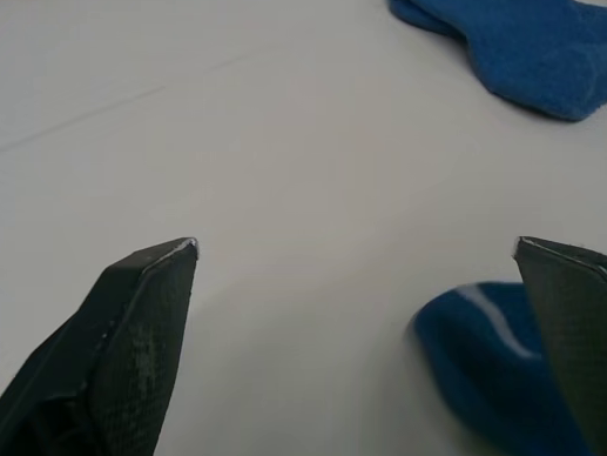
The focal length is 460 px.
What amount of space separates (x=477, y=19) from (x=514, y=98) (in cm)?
5.7

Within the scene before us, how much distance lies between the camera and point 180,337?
9.1 centimetres

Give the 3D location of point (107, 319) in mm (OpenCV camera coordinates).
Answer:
(-27, 13, 65)

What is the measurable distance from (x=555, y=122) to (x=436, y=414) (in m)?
0.18

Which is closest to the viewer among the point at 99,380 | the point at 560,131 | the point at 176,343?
the point at 99,380

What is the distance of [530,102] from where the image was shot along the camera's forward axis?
0.24 m

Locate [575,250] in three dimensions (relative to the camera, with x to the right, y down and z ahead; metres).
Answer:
(0.051, 0.004, 0.085)

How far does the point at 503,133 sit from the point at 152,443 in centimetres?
21.3

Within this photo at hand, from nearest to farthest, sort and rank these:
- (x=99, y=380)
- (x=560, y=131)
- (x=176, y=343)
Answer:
1. (x=99, y=380)
2. (x=176, y=343)
3. (x=560, y=131)

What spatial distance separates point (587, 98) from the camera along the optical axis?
0.759 ft

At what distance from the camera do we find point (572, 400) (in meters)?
0.08

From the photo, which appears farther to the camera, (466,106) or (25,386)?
(466,106)

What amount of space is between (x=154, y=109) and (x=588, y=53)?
22.6 centimetres

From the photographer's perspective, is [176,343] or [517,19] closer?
[176,343]

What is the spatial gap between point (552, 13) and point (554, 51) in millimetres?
43

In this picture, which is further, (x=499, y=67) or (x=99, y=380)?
(x=499, y=67)

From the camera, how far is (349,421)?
125 mm

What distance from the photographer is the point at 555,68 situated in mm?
231

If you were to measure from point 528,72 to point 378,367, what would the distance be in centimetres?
18.5

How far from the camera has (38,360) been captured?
6.2 cm

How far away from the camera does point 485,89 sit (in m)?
0.25

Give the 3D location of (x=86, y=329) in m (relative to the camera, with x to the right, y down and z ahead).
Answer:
(-0.030, 0.014, 0.064)

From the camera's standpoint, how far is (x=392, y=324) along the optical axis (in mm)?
150
